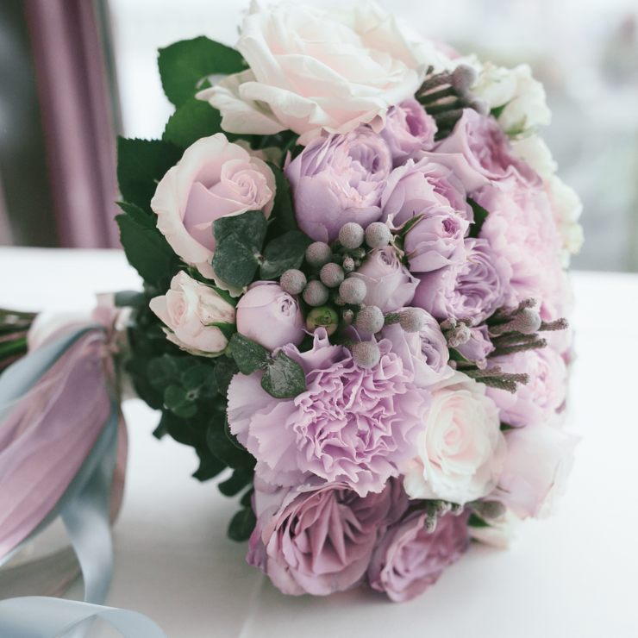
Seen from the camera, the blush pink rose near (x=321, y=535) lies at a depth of 290 mm.
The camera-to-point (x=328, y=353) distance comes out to 265 mm.
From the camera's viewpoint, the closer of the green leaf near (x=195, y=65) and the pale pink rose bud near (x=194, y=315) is the pale pink rose bud.
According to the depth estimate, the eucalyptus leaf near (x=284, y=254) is 274 mm from the camera.
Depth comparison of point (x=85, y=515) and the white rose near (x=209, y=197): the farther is point (x=85, y=515).
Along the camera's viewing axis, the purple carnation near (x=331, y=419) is 264 mm out.
